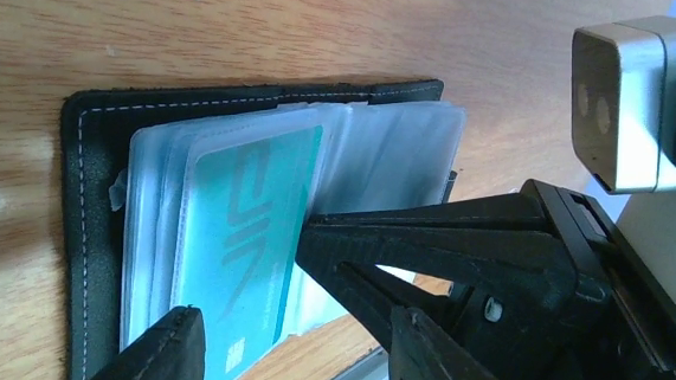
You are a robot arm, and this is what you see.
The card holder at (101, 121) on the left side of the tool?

yep

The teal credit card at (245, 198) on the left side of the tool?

yep

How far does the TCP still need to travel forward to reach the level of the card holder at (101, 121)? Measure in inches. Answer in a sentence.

Depth-wise, along the approach, the card holder at (101, 121) lies in front of the fingers by 0.7 in.

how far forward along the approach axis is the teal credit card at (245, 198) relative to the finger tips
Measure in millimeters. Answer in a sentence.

Ignoring sideways offset, the teal credit card at (245, 198) is ahead of the fingertips along the gripper's axis by 35 mm.

